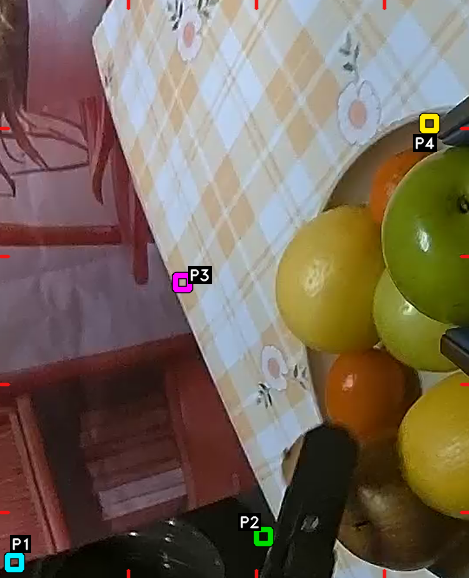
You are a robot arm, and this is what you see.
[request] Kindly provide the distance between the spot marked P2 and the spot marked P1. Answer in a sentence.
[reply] It comes to 57.4 centimetres.
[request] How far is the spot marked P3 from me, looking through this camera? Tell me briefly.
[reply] Somewhere near 48.3 centimetres.
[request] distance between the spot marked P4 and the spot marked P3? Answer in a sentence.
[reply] I'd say 29.0 centimetres.
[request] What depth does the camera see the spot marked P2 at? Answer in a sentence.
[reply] The depth is 109.0 centimetres.
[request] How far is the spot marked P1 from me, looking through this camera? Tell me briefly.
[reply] Approximately 61.3 centimetres.
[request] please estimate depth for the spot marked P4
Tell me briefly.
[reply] 22.0 centimetres, roughly.
